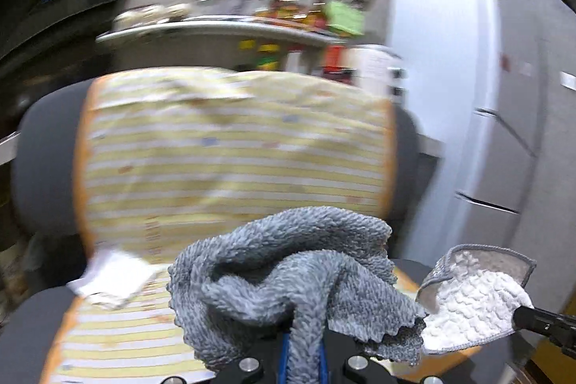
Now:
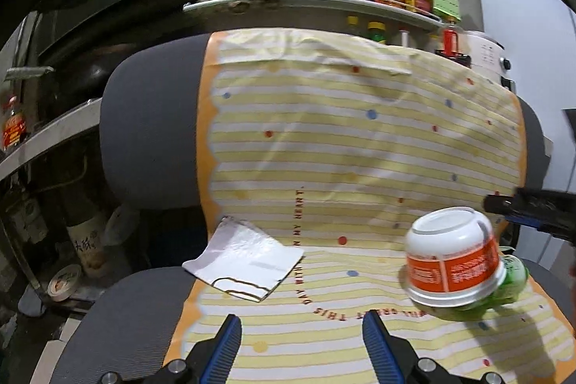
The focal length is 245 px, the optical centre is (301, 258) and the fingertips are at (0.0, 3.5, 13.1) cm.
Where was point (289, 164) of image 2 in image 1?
[143, 193]
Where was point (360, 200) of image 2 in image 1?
[201, 219]
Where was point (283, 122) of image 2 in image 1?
[137, 158]
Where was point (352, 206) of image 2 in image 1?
[196, 225]
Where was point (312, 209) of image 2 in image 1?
[166, 230]
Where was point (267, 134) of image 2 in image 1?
[126, 169]
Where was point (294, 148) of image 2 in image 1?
[146, 180]
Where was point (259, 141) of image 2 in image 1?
[120, 175]
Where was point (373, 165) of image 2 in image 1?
[213, 187]
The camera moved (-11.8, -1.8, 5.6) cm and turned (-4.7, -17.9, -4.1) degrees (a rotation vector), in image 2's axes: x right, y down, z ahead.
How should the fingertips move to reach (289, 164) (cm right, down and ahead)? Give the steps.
Match in image 1: (143, 193)
Lens distortion: too large to triangulate
Depth ≈ 31.4 cm
Right of the camera ≈ -1.6 cm
Down from the camera ≈ -12.6 cm
From the fingertips = (right, down, depth) − fingertips = (-1.6, -12.6, 31.4) − (0.0, 3.5, 13.1) = (-1.6, -16.1, 18.3) cm
Between the fingers? no
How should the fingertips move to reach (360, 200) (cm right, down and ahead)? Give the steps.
Match in image 1: (201, 219)
Lens distortion: too large to triangulate
Depth ≈ 34.6 cm
Right of the camera ≈ 8.6 cm
Down from the camera ≈ -8.4 cm
From the fingertips = (right, down, depth) − fingertips = (8.6, -8.4, 34.6) − (0.0, 3.5, 13.1) = (8.6, -11.9, 21.5) cm
Between the fingers? no
